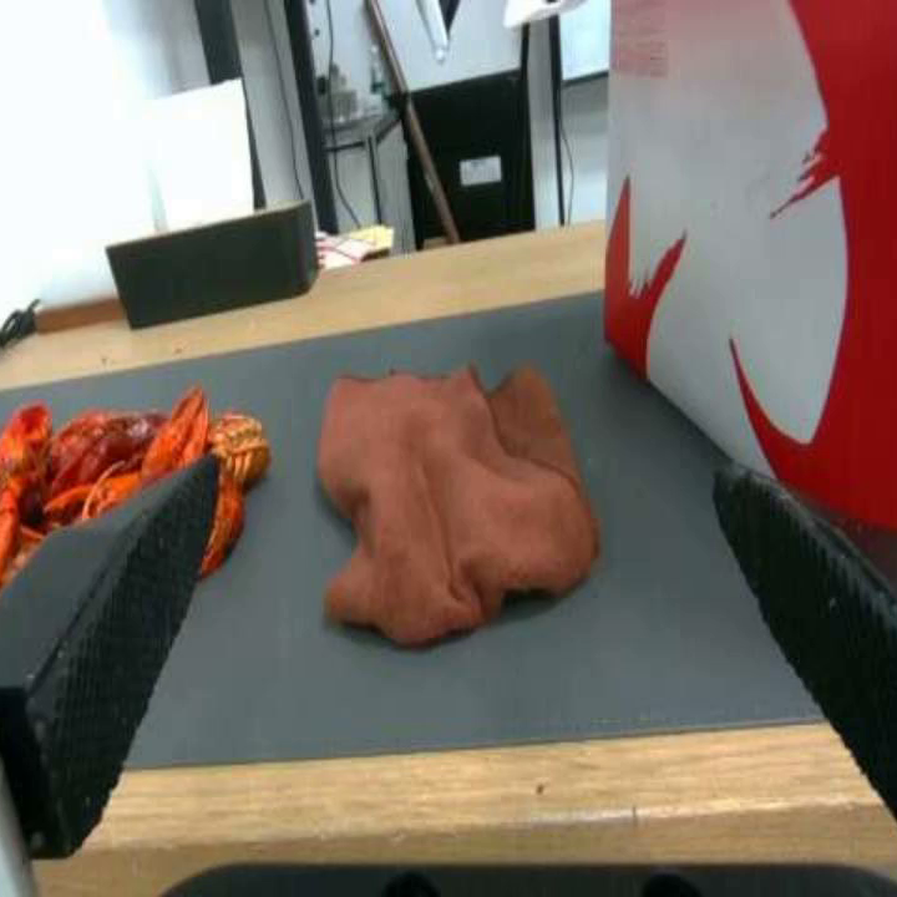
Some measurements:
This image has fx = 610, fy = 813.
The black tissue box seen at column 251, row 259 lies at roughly 72.4cm from the camera.
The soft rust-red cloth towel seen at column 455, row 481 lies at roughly 28.6cm from the camera.
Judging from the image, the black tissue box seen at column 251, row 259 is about 23.9cm long.
